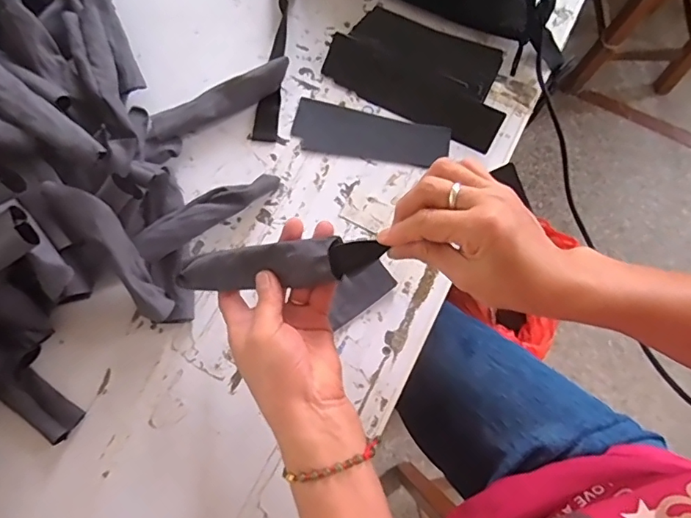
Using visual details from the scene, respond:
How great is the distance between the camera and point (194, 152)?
0.518 metres

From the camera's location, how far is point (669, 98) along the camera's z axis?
1409 mm

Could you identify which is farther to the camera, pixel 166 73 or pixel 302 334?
pixel 166 73

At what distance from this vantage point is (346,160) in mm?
518

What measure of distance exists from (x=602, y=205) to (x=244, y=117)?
113.9 cm

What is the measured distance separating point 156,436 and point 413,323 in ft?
0.837

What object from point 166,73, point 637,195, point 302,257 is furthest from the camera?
point 637,195

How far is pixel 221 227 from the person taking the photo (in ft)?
1.639

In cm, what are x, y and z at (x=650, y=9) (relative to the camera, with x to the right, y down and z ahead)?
(83.2, -68.2, 138.2)

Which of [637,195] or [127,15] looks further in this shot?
[637,195]

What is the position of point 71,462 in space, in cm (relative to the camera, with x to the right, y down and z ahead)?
(-24.3, 18.1, 44.7)

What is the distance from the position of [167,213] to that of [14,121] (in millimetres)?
142

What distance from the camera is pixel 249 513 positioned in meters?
0.439

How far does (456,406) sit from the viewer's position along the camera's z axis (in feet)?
1.761

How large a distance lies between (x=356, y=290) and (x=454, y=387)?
0.530 feet

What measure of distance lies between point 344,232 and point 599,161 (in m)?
1.136

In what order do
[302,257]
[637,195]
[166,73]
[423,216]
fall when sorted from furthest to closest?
1. [637,195]
2. [166,73]
3. [302,257]
4. [423,216]

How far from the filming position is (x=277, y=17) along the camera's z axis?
0.560 meters

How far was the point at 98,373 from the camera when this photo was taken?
1.530 ft

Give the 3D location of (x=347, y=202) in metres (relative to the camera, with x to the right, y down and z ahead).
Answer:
(0.002, -0.057, 0.508)

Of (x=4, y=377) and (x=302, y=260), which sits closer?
(x=302, y=260)

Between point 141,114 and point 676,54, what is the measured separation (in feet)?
4.330

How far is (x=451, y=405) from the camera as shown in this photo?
0.539 meters
